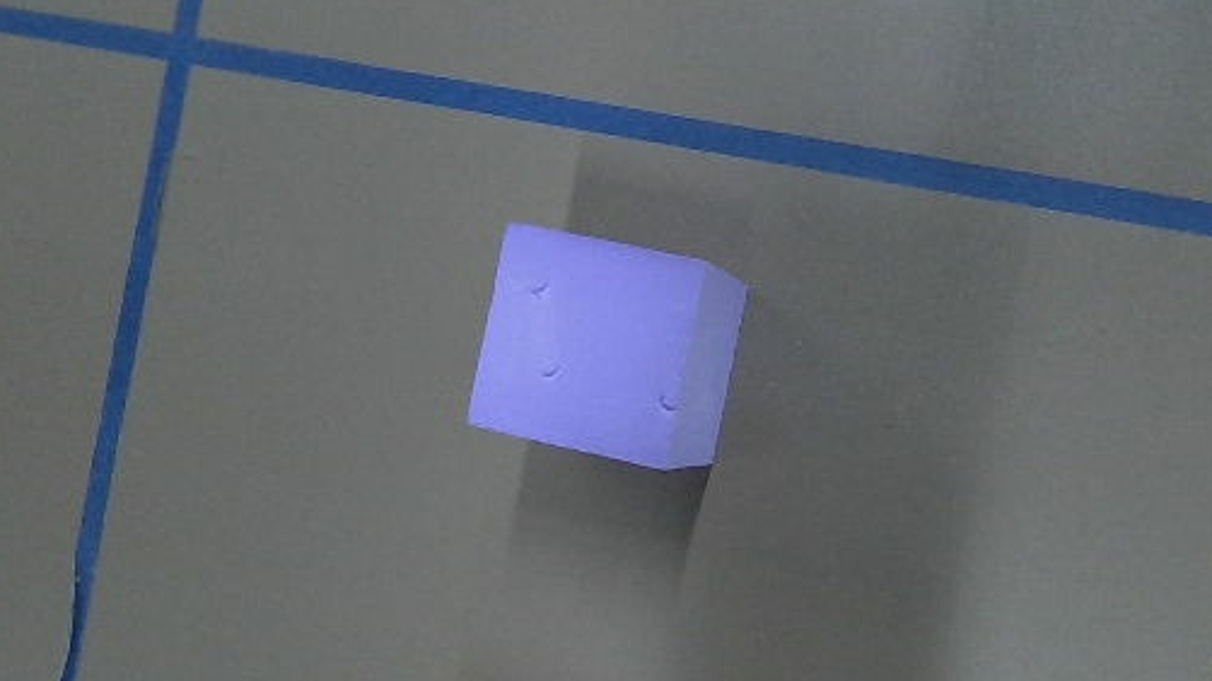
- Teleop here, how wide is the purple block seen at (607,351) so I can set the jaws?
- That'd be about 7.7 cm.
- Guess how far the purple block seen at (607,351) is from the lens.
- It's about 31.5 cm away.
